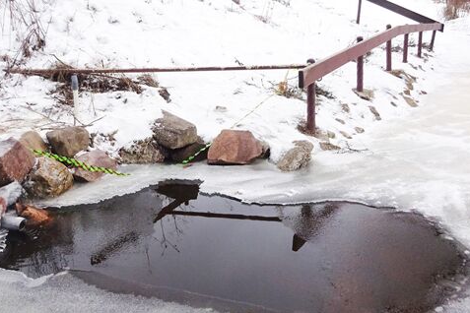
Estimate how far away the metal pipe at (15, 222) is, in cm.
435.9
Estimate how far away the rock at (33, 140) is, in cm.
530.9
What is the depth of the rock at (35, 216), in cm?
457.0
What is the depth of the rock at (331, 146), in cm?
625.8
